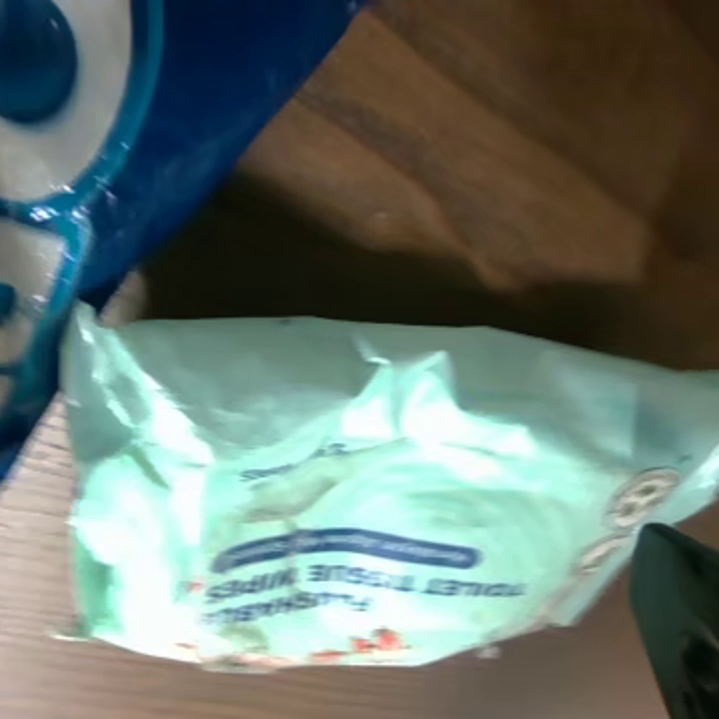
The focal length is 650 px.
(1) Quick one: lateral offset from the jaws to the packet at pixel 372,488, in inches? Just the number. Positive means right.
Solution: 0.6
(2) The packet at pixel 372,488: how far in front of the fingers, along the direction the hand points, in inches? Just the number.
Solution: 0.8
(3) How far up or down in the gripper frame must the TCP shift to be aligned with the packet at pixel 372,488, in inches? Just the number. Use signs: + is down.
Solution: -0.2
